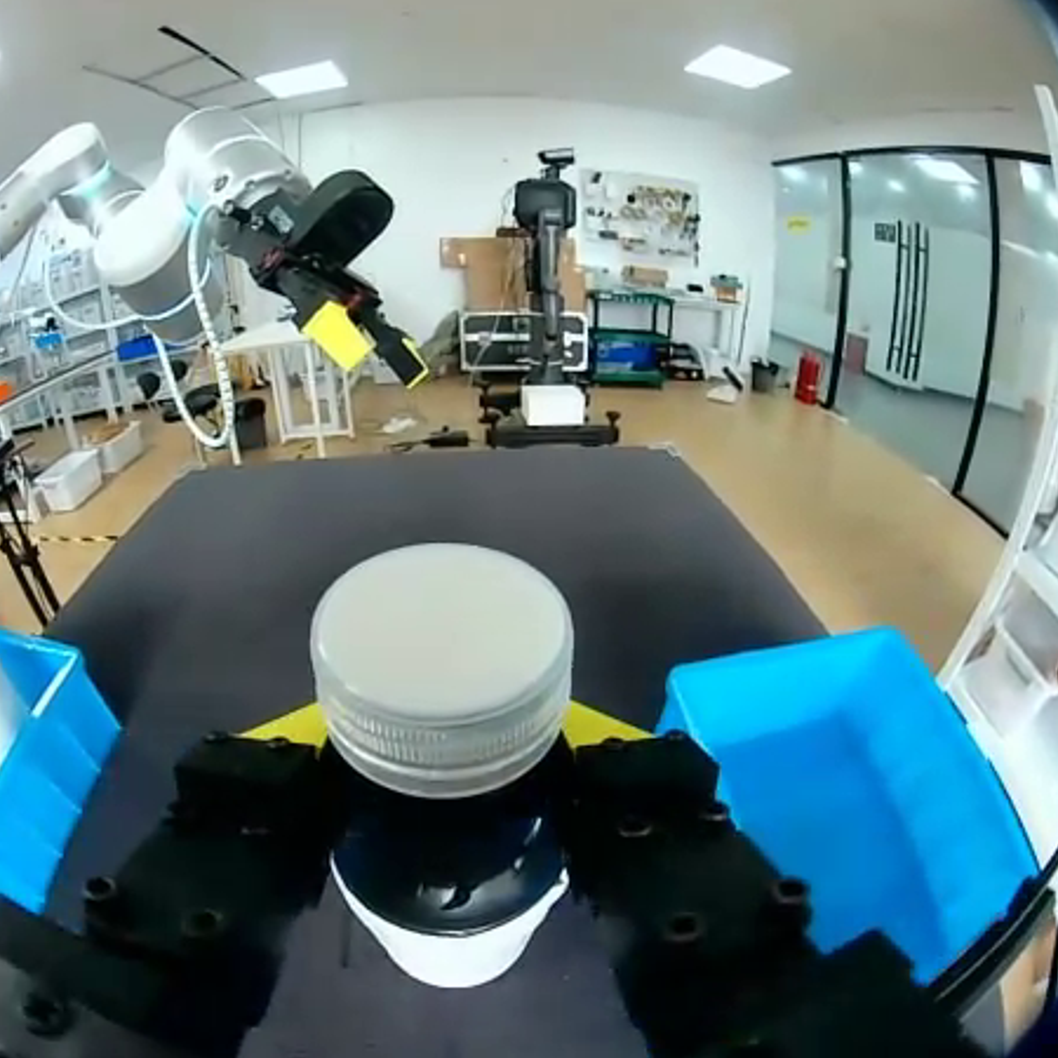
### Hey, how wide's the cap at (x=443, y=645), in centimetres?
3.9

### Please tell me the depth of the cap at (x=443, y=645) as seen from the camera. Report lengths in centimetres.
7.3

